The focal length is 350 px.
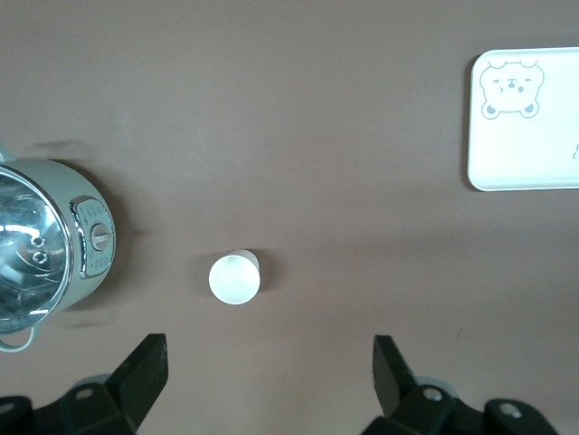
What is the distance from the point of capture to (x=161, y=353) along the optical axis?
0.144m

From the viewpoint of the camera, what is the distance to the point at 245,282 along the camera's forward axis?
518 millimetres

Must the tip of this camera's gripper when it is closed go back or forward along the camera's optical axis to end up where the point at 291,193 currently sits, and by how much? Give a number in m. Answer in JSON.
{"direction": "forward", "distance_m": 0.426}

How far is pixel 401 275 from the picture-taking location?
61.0 centimetres

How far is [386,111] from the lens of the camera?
0.570 meters

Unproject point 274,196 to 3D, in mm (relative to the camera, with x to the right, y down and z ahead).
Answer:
(-30, -42, 591)

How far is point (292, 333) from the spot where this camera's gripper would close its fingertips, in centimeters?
48.3

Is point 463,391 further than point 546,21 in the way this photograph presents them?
Yes

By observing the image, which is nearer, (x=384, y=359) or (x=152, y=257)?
(x=384, y=359)

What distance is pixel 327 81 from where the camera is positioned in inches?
22.20

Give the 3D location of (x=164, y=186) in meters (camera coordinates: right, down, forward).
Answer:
(-0.216, -0.059, 0.589)

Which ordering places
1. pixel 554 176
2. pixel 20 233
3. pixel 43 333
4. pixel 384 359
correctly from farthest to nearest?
1. pixel 43 333
2. pixel 554 176
3. pixel 20 233
4. pixel 384 359

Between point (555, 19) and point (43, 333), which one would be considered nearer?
point (555, 19)

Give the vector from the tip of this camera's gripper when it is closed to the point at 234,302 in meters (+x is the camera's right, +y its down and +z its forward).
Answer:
(-0.076, 0.058, 0.358)

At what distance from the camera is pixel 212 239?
0.602 metres

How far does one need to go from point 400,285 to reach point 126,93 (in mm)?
561

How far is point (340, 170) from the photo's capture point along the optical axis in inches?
23.02

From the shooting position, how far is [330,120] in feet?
1.880

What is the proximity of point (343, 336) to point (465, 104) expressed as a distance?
1.457ft

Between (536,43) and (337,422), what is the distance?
734mm

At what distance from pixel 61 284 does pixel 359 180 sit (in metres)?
0.467

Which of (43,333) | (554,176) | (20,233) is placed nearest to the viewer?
(20,233)

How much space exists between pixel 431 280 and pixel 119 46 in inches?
25.47

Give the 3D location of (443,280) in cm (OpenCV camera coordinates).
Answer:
(26.5, 10.3, 61.2)

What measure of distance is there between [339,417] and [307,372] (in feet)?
0.364

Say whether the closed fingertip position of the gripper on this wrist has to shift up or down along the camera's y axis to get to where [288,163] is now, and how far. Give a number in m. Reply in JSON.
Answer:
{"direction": "up", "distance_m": 0.158}

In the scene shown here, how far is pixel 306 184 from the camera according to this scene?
58.8 centimetres
